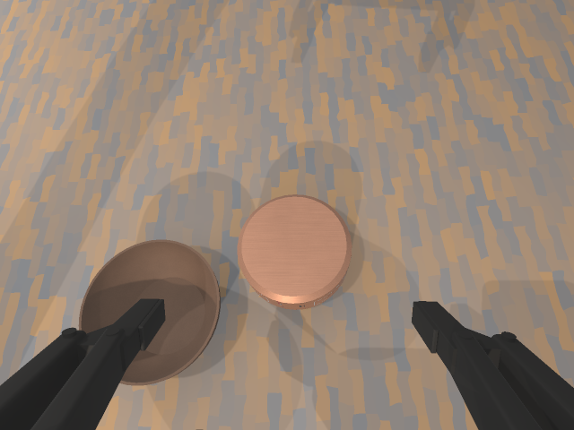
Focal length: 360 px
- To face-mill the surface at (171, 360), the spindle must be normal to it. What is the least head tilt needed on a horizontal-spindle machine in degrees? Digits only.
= 40
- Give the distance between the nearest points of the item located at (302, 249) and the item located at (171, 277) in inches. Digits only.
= 0.7
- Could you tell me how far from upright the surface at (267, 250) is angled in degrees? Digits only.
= 90
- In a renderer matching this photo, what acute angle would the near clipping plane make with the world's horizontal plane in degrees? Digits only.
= 24
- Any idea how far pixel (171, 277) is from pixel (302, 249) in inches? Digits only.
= 4.5
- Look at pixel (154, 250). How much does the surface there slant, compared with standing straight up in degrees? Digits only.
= 19
